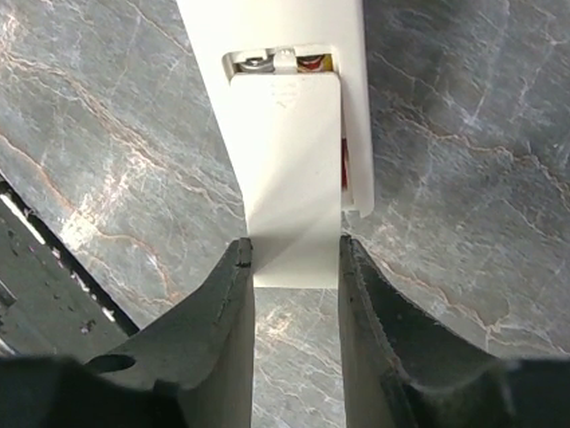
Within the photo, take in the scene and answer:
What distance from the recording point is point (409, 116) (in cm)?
16.1

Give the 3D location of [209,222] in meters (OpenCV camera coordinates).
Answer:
(-0.026, 0.003, 0.202)

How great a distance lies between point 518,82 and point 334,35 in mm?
61

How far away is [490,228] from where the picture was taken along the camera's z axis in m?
0.17

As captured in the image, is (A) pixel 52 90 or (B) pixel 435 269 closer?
(B) pixel 435 269

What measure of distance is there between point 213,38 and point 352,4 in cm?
2.8

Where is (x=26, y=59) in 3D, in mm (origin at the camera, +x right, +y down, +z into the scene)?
(-92, -55, 206)

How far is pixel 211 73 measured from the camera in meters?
0.12

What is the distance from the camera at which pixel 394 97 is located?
0.16 metres

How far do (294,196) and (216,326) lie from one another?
5.4 cm

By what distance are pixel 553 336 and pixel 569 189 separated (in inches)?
1.82

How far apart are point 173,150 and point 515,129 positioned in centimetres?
10.9

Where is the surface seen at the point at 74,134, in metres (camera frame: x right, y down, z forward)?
(-0.076, -0.029, 0.211)

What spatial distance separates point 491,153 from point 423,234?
0.03 metres

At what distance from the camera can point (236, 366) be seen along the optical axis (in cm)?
7.9

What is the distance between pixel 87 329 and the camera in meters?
0.25

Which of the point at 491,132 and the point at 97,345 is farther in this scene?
the point at 97,345

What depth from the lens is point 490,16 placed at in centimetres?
14.3

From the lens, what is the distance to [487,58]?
14.7 cm

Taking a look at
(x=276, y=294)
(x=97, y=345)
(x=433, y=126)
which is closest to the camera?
(x=433, y=126)

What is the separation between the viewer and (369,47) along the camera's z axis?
15.8cm

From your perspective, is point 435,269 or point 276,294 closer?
point 435,269

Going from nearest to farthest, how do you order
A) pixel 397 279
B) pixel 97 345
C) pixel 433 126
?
1. pixel 433 126
2. pixel 397 279
3. pixel 97 345
